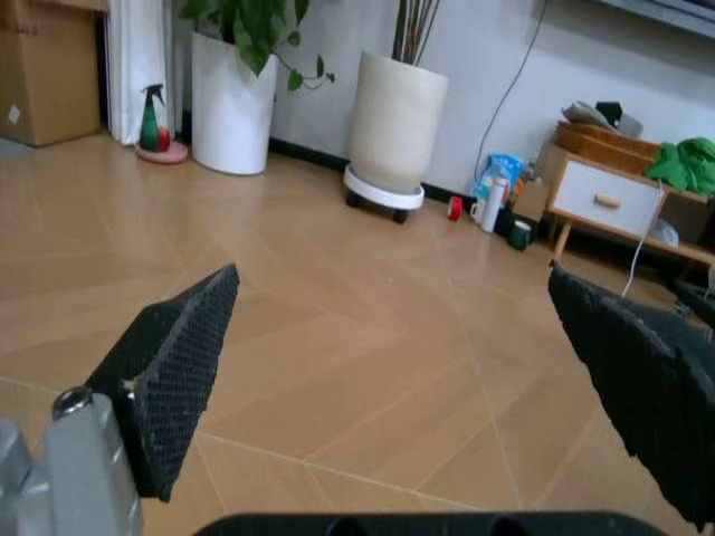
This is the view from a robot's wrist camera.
Query: Please determine how far apart pixel (560,248) and pixel (316,178) are. I need it in m. Just the number.
Result: 1.30
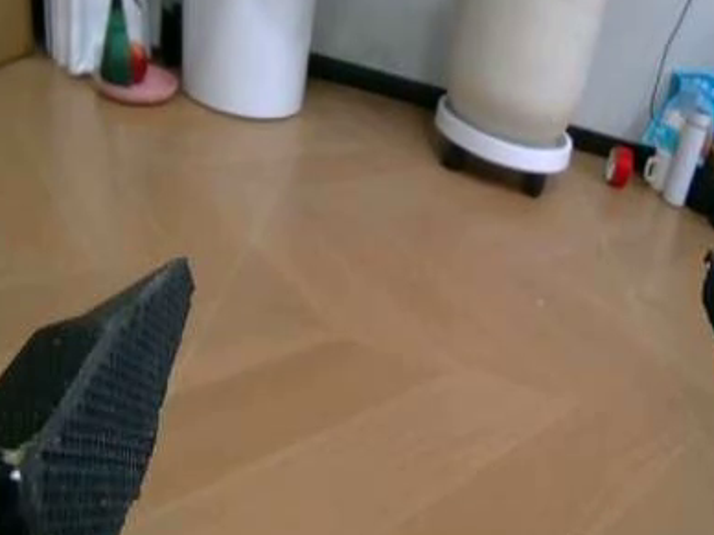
Query: Please determine how far apart pixel (273,515) and pixel (562,232) are. I need it in m. Just the number.
Result: 1.04
